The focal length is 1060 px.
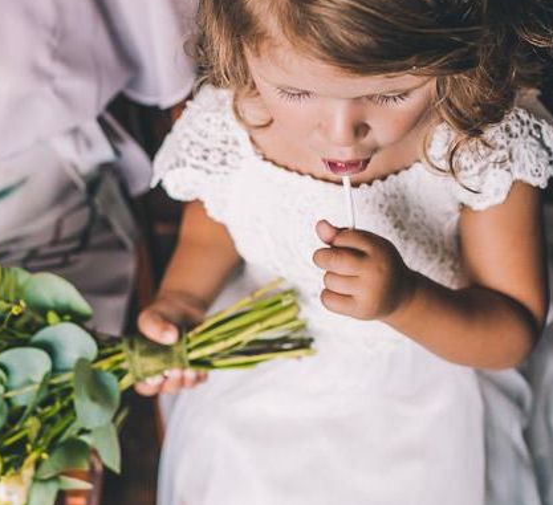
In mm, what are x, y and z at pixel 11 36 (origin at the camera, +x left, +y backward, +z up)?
(310, -1251, 253)

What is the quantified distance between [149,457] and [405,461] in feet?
2.23

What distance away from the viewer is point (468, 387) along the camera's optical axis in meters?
1.31

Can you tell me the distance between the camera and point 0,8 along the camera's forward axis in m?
1.24

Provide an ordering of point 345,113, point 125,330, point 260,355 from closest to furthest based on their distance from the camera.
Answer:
1. point 345,113
2. point 260,355
3. point 125,330

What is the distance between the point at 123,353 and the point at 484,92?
494mm

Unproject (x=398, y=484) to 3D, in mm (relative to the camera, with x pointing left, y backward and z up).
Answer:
(-152, -1306, -289)

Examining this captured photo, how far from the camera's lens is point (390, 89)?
3.32 ft

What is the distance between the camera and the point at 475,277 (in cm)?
125

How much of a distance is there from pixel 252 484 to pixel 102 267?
1.21ft

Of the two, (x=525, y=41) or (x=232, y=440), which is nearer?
(x=525, y=41)

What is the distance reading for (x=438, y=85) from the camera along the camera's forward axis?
1065mm

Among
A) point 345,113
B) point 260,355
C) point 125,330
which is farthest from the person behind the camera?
point 125,330

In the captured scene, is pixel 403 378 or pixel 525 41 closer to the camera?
pixel 525 41

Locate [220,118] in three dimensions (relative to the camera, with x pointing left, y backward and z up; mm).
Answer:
(69, -1312, 165)

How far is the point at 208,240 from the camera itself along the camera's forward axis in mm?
1404

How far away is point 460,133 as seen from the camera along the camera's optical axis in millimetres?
1123

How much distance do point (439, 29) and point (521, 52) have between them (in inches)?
6.3

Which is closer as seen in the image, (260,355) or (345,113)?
(345,113)

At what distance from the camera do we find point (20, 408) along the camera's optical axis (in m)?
1.20

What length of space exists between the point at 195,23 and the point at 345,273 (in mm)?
378

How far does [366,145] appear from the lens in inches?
41.6

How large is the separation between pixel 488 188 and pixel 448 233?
13cm
